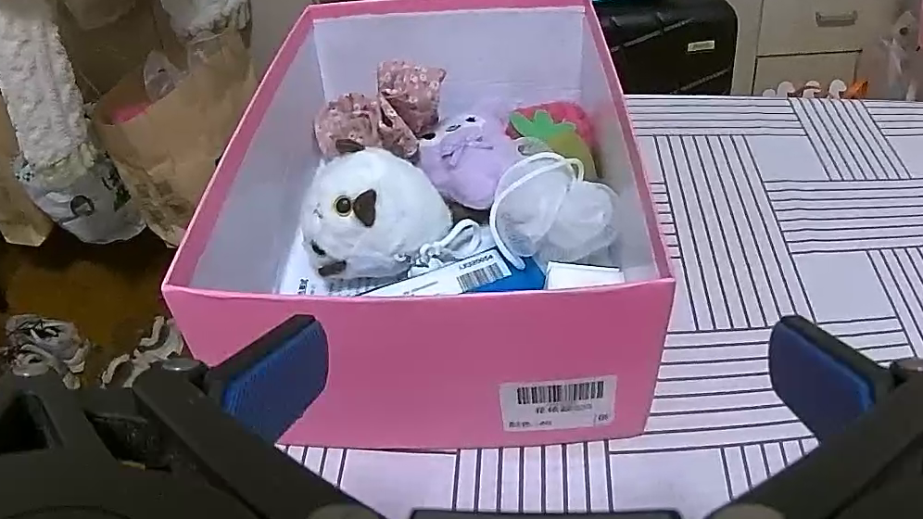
will need to grip the white plush seen at (371, 213), how wide is it -> About 0.080 m
closer one? the purple plush seen at (468, 151) / the pink box -> The pink box
From this vantage point, how far off is the white plush seen at (371, 213)? -> About 0.364 m
